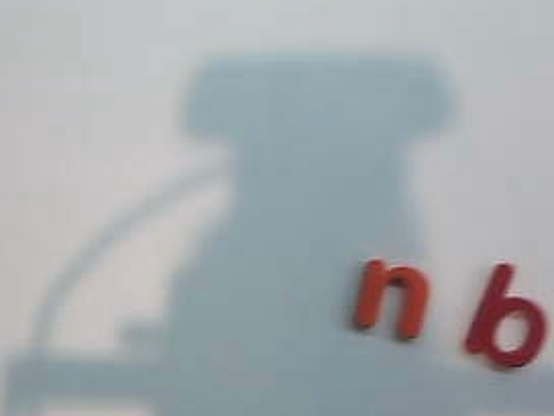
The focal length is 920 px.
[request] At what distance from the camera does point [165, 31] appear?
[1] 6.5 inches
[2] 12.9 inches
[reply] 2
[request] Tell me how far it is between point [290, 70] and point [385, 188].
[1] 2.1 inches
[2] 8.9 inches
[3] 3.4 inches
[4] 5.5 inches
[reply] 1
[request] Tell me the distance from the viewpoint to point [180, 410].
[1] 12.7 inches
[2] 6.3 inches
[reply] 1
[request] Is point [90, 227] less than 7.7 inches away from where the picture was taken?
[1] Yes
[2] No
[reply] 2
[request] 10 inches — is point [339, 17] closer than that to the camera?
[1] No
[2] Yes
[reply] 1
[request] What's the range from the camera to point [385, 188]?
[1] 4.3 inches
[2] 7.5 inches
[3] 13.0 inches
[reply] 3
